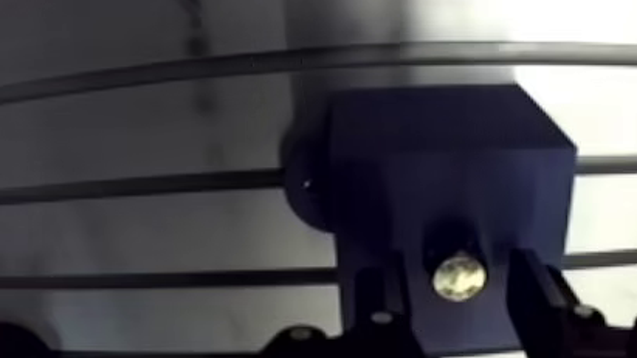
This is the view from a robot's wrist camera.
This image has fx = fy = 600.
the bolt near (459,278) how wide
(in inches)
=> About 0.6 inches.
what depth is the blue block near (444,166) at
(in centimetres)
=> About 17.0 centimetres.
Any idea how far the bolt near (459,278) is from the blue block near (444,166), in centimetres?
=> About 3.5 centimetres.
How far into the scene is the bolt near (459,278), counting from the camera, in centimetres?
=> About 17.9 centimetres.
